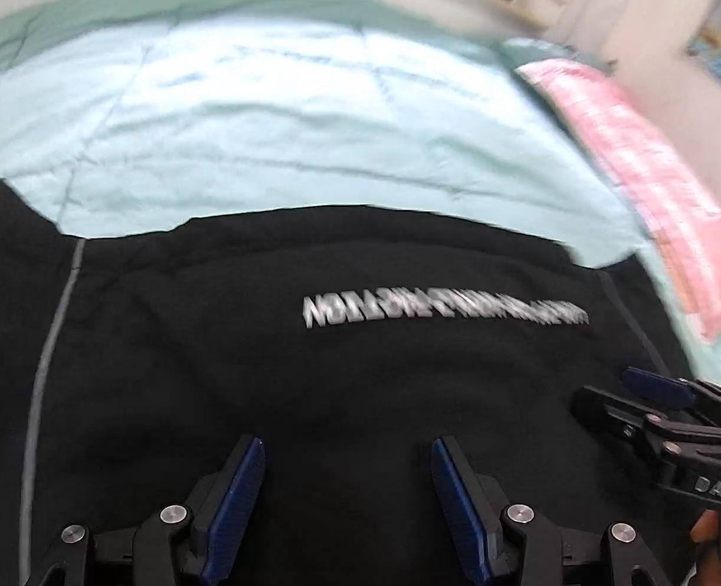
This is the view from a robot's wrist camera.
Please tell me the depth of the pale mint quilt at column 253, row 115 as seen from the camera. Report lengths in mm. 334mm.
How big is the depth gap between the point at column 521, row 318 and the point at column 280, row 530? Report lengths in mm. 79mm.
